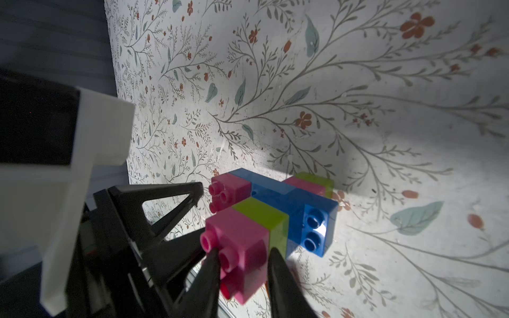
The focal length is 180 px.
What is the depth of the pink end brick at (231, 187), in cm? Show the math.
Real size: about 3.3 cm
Opposite edges: (212, 196), (247, 180)
Size in pixels = sqrt((247 - 212)^2 + (196 - 180)^2) = 38 px
Distance from the camera = focal length * real size / size in pixels = 180 * 3.3 / 38 = 15.6 cm
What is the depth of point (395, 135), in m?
0.127
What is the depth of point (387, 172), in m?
0.133
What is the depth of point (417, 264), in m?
0.129
